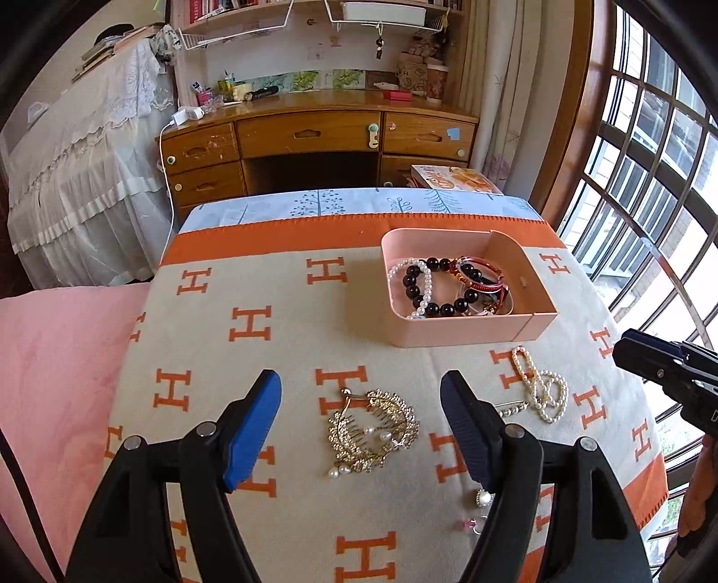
Question: Camera-wise, the gold hair comb at (374, 431) or the spot at pixel (173, 314), which is closer?
A) the gold hair comb at (374, 431) B) the spot at pixel (173, 314)
Answer: A

Question: What is the true 3D distance from the orange-and-cream H-patterned blanket at (251, 323) to the gold hair comb at (374, 431)?
A) 3.2 inches B) 6.4 inches
Answer: B

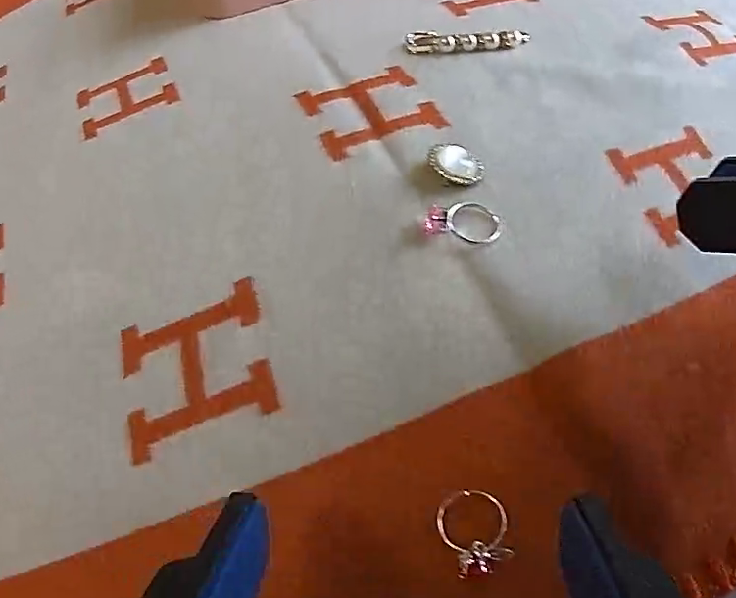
Question: Camera-wise, the spot at pixel (496, 243) or the pearl bar pin at (466, 38), which is closer?
A) the spot at pixel (496, 243) B) the pearl bar pin at (466, 38)
Answer: A

Question: What is the true 3D distance from the pearl bar pin at (466, 38) to the red stone at (477, 566)?
A) 8.0 inches B) 5.2 inches
Answer: A

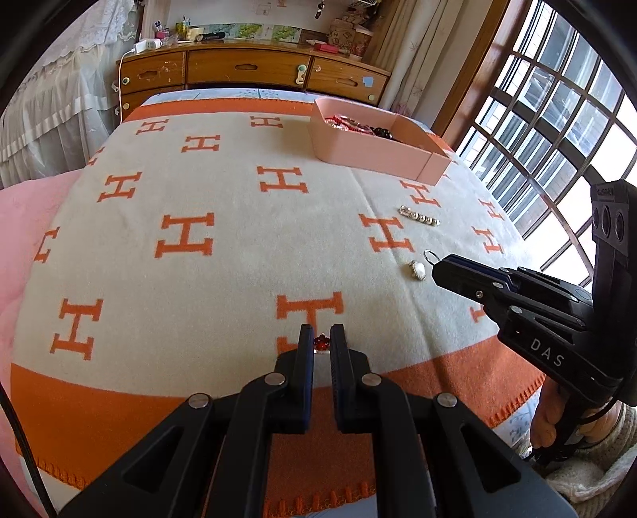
Question: Camera-wise, the wooden dresser at (246, 72) or the pink box at (374, 153), which is closer?
A) the wooden dresser B) the pink box
Answer: B

Question: What is the true 3D distance from the wooden dresser at (246, 72) to the pink box at (374, 153)?
A) 33.4 inches B) 50.9 inches
Answer: A

